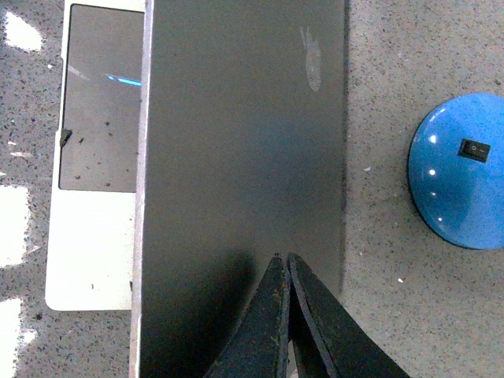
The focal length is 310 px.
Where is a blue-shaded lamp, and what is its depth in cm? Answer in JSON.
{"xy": [455, 161], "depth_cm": 25.6}
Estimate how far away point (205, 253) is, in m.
0.088
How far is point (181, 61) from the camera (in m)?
0.081
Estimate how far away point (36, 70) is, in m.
0.222
